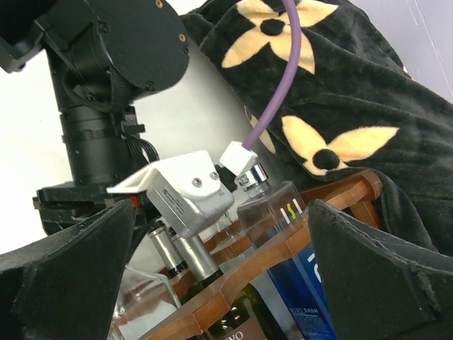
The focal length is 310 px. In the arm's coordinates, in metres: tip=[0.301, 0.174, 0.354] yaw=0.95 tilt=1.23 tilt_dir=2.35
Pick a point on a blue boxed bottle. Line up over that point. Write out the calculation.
Blue boxed bottle: at (267, 212)
Going straight down, the gripper lands at: (199, 214)
Offset right in the picture: about 0.127 m
Offset up in the picture: about 0.028 m
Picture right, in the arm's axes = (cos(yaw), sin(yaw)) = (cos(0.95), sin(0.95)) = (0.582, 0.813)
Picture up, in the arm's axes = (-sin(yaw), cos(yaw)) = (-0.813, 0.582)
Move = offset right * picture right + offset up * picture up = 0.127 * (0.582, 0.813) + 0.028 * (-0.813, 0.582) = (0.051, 0.120) m
New position = tip + move = (0.301, 0.174) + (0.051, 0.120) = (0.352, 0.294) m
Length of the move = sqrt(0.051^2 + 0.120^2) = 0.130 m
Lined up before moving (within 0.02 m)? 0.130 >= 0.02, so no
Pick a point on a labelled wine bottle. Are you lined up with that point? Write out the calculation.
Labelled wine bottle: at (248, 322)
Going straight down, the gripper lands at: (199, 214)
Offset right in the picture: about 0.108 m
Offset up in the picture: about -0.084 m
Picture right, in the arm's axes = (cos(yaw), sin(yaw)) = (cos(0.95), sin(0.95)) = (0.582, 0.813)
Picture up, in the arm's axes = (-sin(yaw), cos(yaw)) = (-0.813, 0.582)
Move = offset right * picture right + offset up * picture up = 0.108 * (0.582, 0.813) + (-0.084) * (-0.813, 0.582) = (0.131, 0.039) m
New position = tip + move = (0.301, 0.174) + (0.131, 0.039) = (0.432, 0.213) m
Length of the move = sqrt(0.131^2 + 0.039^2) = 0.137 m
Lined up (within 0.02 m)? 0.137 >= 0.02, so no
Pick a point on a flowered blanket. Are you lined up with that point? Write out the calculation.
Flowered blanket: at (361, 120)
Going straight down, the gripper lands at: (199, 214)
Offset right in the picture: about 0.226 m
Offset up in the picture: about 0.137 m
Picture right, in the arm's axes = (cos(yaw), sin(yaw)) = (cos(0.95), sin(0.95)) = (0.582, 0.813)
Picture up, in the arm's axes = (-sin(yaw), cos(yaw)) = (-0.813, 0.582)
Move = offset right * picture right + offset up * picture up = 0.226 * (0.582, 0.813) + 0.137 * (-0.813, 0.582) = (0.020, 0.263) m
New position = tip + move = (0.301, 0.174) + (0.020, 0.263) = (0.321, 0.437) m
Length of the move = sqrt(0.020^2 + 0.263^2) = 0.264 m
Lined up (within 0.02 m)? 0.264 >= 0.02, so no
